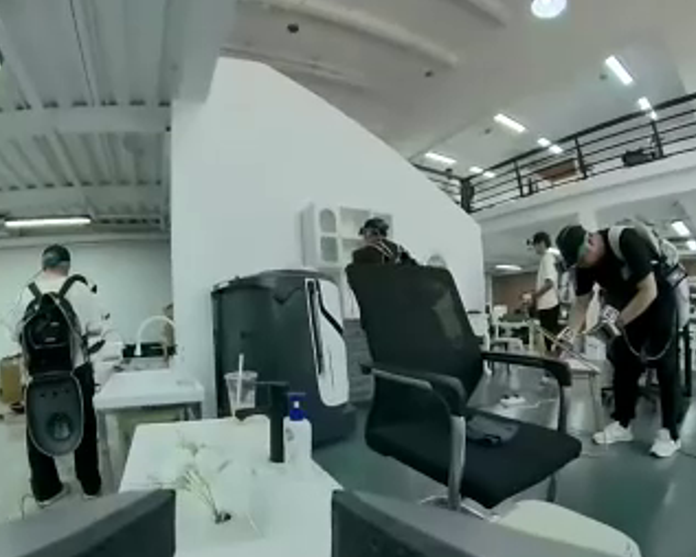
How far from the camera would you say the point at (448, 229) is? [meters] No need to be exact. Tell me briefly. The distance between the lens and the point at (448, 229) is 4.4 m.
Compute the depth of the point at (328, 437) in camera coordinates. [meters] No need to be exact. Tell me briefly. From the viewpoint of this photo, the point at (328, 437) is 1.8 m away.
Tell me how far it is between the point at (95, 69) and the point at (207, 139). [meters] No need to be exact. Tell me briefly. distance from the point at (95, 69) to the point at (207, 139) is roughly 0.9 m
